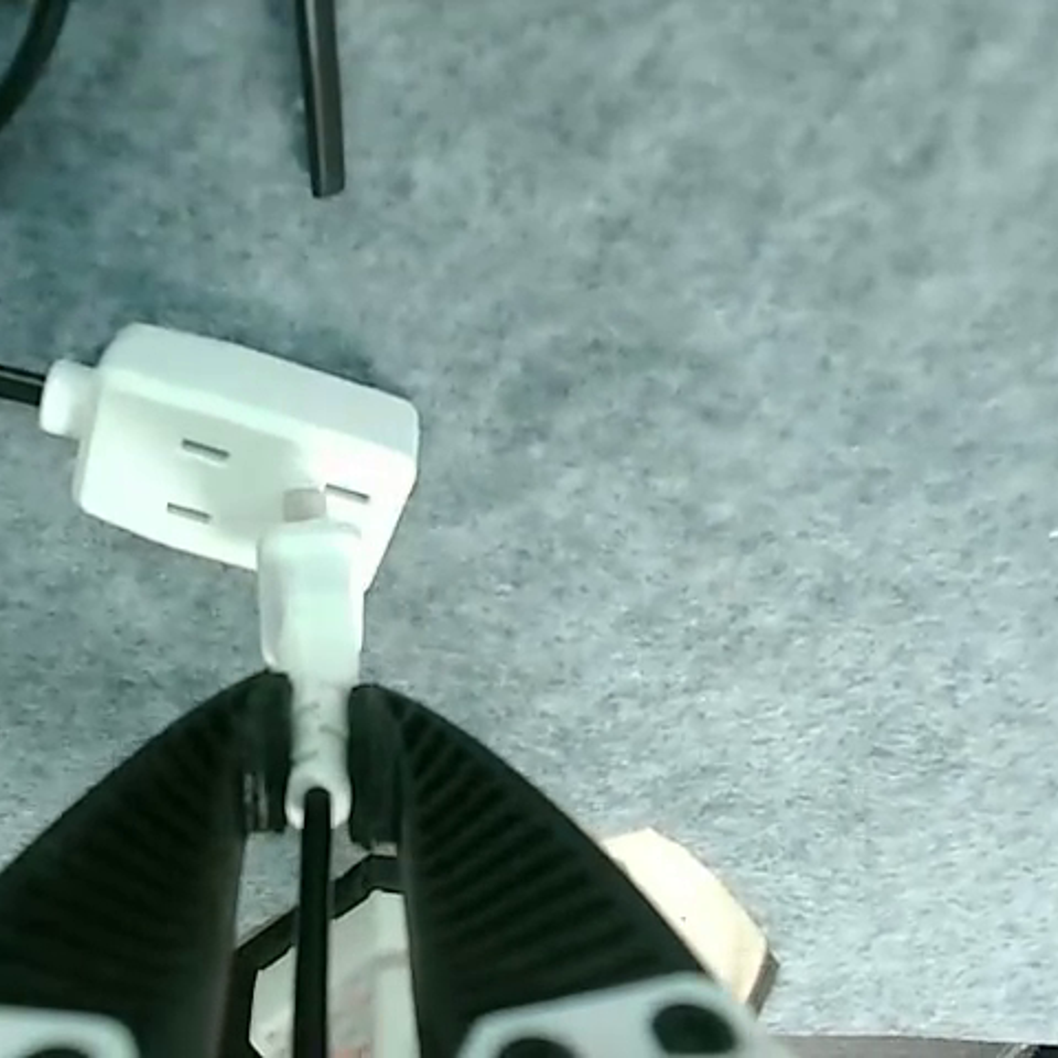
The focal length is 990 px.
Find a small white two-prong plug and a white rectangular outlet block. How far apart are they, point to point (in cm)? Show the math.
Small white two-prong plug: pixel (309, 591), depth ≈ 13.3 cm
White rectangular outlet block: pixel (241, 457), depth ≈ 14.7 cm
Difference across the image ≈ 2.2 cm
Depth difference = 14.7 - 13.3 = 1.4 cm
Distance = sqrt(difference across the image^2 + depth difference^2) = sqrt(2.2^2 + 1.4^2) = 2.6 cm
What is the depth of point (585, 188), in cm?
14.2
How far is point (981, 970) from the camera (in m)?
0.27
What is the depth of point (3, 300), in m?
0.15
